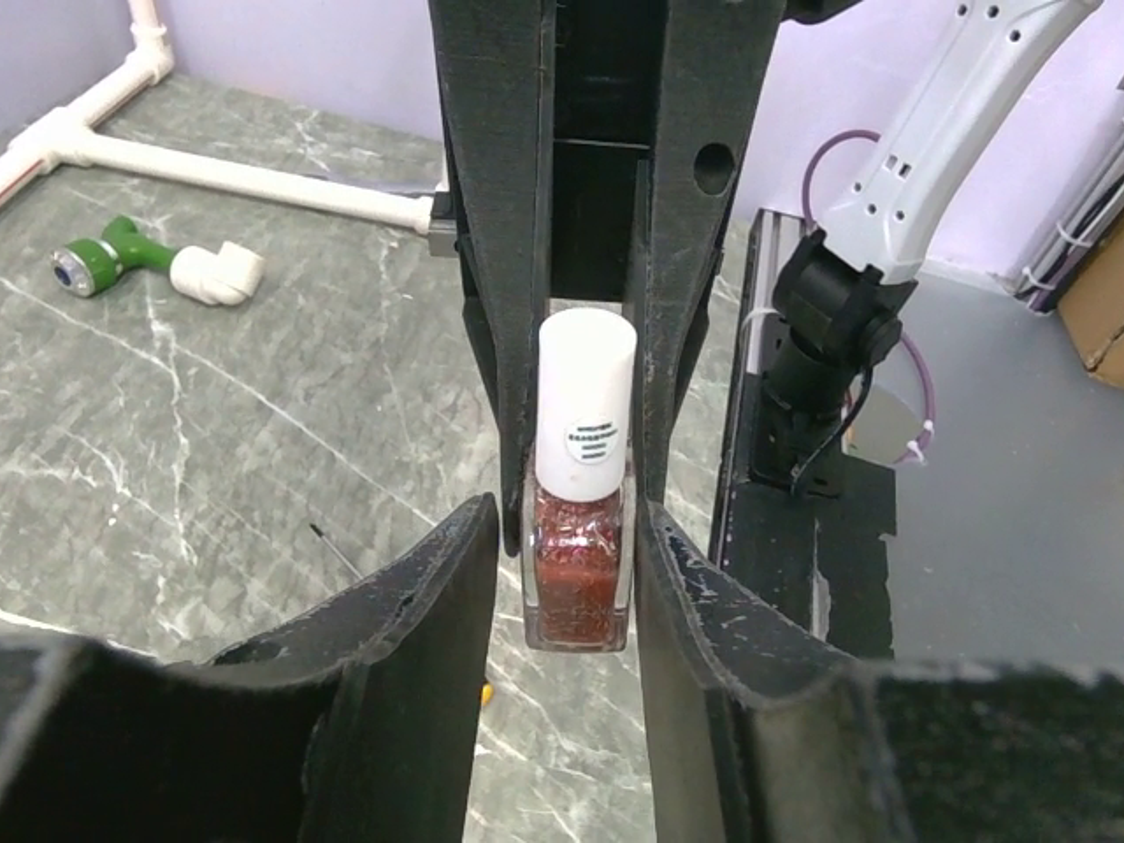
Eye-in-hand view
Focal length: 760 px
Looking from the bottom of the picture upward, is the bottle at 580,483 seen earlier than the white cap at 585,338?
yes
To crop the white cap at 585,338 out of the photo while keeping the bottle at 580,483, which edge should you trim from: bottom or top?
top
